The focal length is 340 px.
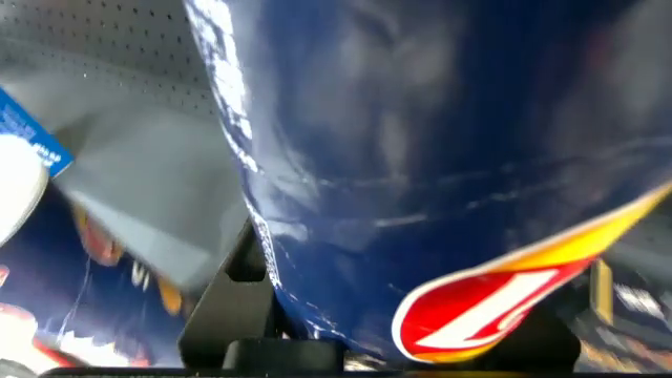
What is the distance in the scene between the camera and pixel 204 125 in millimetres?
490

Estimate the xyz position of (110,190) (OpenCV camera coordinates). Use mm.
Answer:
(-287, 3, 435)

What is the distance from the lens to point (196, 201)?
408 mm

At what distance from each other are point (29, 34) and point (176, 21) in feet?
1.236

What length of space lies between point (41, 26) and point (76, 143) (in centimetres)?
21.6

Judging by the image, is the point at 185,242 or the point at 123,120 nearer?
the point at 185,242

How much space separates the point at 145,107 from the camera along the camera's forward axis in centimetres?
52.4

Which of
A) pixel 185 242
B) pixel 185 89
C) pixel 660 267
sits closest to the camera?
pixel 660 267

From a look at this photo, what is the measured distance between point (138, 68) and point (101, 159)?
0.140m

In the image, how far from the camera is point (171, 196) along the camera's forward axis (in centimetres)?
41.7

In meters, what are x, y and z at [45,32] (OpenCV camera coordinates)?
(-0.464, -0.251, 0.544)

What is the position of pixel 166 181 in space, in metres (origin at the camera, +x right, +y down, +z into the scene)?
(-0.215, -0.009, 0.434)

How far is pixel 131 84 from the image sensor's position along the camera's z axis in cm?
52.3

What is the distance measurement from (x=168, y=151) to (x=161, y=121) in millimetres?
69

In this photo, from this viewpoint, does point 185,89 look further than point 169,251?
Yes

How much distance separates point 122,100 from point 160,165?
0.561ft

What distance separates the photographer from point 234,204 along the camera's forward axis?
0.398 metres

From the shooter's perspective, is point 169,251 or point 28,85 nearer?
point 169,251

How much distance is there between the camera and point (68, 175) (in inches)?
18.12

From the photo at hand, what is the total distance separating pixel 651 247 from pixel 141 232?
50.5cm

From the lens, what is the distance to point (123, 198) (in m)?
0.424

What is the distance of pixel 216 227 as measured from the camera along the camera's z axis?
38.0 cm

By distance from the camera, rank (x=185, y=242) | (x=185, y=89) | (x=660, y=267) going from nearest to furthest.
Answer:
(x=660, y=267) → (x=185, y=242) → (x=185, y=89)
